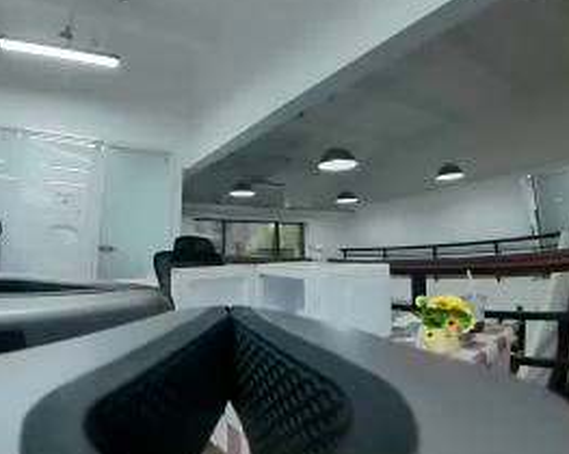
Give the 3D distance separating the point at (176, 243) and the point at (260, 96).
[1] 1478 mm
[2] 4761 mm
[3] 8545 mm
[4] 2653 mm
1
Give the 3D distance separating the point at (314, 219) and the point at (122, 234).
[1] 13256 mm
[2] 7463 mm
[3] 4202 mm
3
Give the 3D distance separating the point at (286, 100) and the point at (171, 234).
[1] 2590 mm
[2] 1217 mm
1
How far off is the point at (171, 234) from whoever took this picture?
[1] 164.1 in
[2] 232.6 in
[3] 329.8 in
1
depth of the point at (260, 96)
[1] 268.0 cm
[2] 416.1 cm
1
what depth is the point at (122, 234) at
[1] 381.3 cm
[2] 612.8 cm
1
